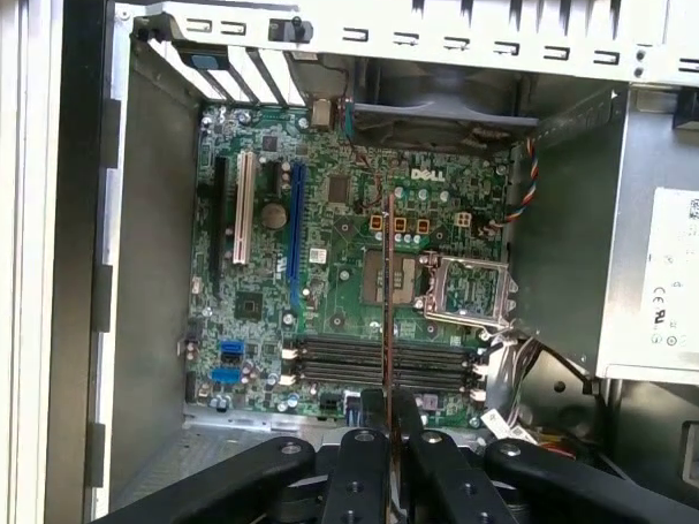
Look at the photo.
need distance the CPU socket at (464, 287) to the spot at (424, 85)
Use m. 0.188
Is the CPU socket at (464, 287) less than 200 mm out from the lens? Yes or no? no
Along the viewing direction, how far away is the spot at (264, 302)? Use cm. 36.8
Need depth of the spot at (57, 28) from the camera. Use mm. 368
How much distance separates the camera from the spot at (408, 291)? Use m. 0.361
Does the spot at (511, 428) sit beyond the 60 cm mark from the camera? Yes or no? no
